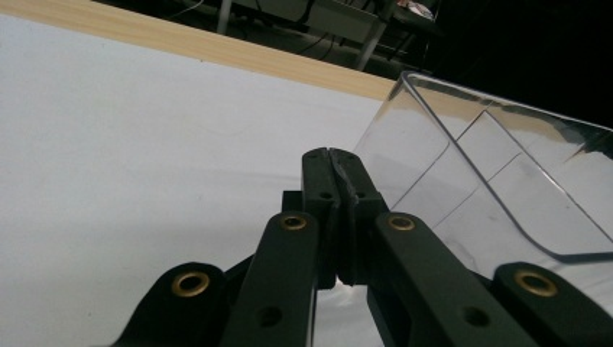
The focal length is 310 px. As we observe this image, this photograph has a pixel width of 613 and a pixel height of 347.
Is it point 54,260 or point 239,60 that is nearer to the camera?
point 54,260

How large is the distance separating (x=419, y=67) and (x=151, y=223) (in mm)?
2161

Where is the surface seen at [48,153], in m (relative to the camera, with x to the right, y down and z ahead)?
(-0.123, -0.009, 0.149)

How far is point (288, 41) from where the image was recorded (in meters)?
1.864

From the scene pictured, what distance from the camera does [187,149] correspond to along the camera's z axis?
0.596 feet

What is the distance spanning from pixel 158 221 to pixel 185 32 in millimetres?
241

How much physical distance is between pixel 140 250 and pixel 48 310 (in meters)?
0.035

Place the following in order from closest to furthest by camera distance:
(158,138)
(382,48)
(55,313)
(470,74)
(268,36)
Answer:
(55,313)
(158,138)
(470,74)
(268,36)
(382,48)

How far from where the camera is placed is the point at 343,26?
1490 millimetres

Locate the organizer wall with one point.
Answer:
(461, 180)

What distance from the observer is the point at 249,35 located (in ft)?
5.748

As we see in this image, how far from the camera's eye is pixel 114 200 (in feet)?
0.474

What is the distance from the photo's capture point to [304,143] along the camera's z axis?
224 mm

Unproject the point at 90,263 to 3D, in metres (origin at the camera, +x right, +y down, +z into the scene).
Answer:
(-0.086, 0.036, 0.123)

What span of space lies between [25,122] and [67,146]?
0.083 feet

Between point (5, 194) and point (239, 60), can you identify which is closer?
point (5, 194)

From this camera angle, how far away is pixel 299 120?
0.794 ft

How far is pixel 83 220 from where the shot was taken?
0.134 meters
